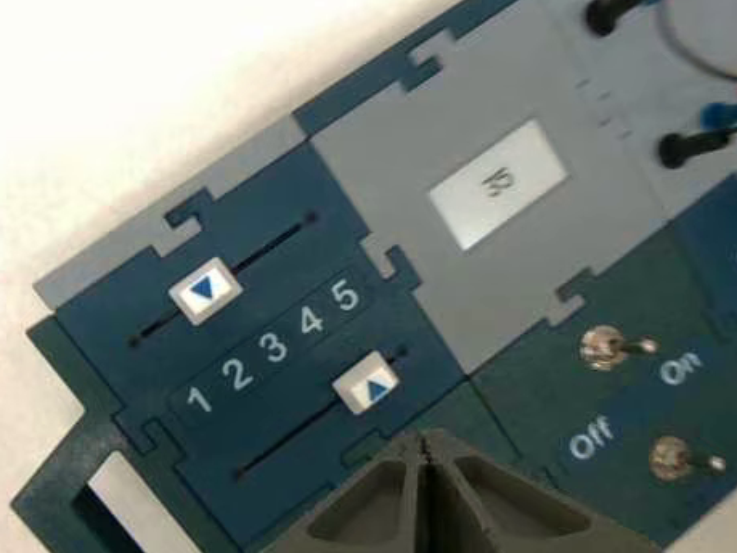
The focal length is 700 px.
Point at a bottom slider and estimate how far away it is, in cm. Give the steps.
Location: (366, 383)
Opposite edges: (342, 401), (389, 366)
Size in pixels = √((389 - 342)² + (401 - 366)²) = 59 px
Physical size ≈ 2.0 cm
Depth = focal length · physical size / size in pixels = 700 · 2.0 / 59 = 23.7 cm
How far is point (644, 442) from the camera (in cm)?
27.4
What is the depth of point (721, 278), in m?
0.277
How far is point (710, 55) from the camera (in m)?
0.269
